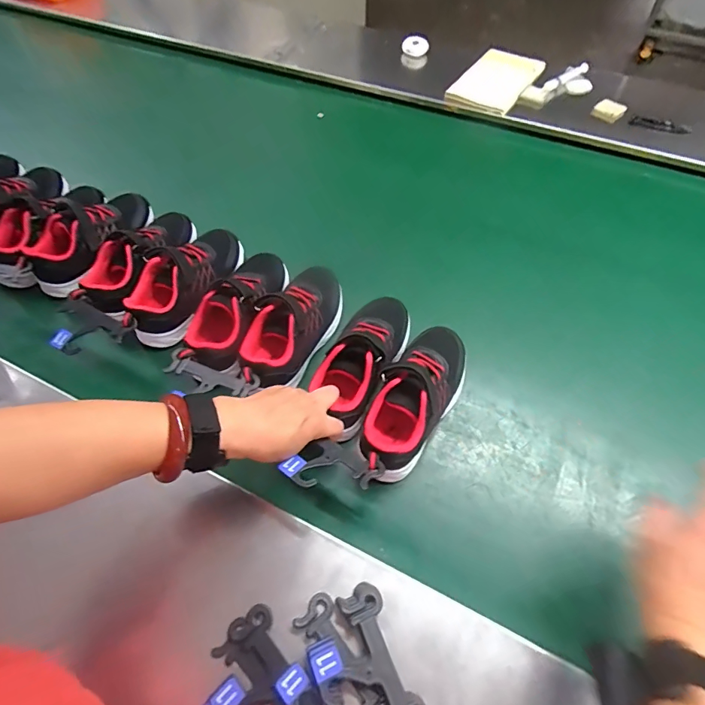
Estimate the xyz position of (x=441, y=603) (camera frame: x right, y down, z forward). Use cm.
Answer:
(8.0, 22.5, 37.6)

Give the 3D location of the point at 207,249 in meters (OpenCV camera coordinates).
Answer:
(-0.201, -0.143, 0.583)

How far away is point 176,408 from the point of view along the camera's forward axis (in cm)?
34.3

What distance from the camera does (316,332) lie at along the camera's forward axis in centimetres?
53.3

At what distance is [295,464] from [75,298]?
35.9 centimetres

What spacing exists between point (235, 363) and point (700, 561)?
463 mm

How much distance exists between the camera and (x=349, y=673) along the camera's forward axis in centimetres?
33.8

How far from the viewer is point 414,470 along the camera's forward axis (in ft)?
1.542

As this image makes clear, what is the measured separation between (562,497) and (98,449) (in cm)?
44.0

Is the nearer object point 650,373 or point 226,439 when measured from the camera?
point 226,439

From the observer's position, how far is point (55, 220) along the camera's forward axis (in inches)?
22.58

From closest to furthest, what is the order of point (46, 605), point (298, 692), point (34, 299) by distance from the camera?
point (298, 692), point (46, 605), point (34, 299)

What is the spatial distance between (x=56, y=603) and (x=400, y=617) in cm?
33.1

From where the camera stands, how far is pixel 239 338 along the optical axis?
0.500 meters

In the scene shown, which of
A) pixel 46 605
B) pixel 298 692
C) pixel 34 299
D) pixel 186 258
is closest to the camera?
pixel 298 692

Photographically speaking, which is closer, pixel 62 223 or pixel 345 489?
pixel 345 489

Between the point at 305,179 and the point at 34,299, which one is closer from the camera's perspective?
the point at 34,299

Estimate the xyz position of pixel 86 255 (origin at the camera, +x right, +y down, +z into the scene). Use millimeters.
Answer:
(-362, -132, 574)

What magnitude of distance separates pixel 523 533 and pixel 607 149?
71.8 centimetres

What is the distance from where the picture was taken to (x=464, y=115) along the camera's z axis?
0.827 meters

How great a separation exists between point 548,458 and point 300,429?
28.3 centimetres

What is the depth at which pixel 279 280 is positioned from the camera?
0.574 metres

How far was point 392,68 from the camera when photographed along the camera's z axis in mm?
1057
